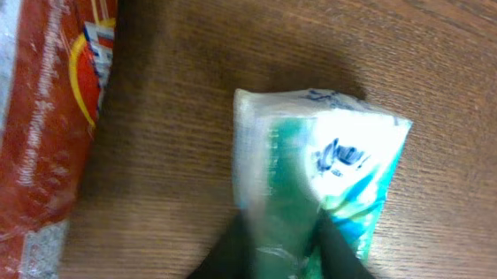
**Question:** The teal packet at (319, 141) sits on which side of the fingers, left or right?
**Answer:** That's right.

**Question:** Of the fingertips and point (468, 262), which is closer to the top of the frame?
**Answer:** The fingertips are nearer the top of the frame than point (468, 262).

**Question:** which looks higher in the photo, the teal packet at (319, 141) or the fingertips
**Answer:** The teal packet at (319, 141) is higher in the photo.

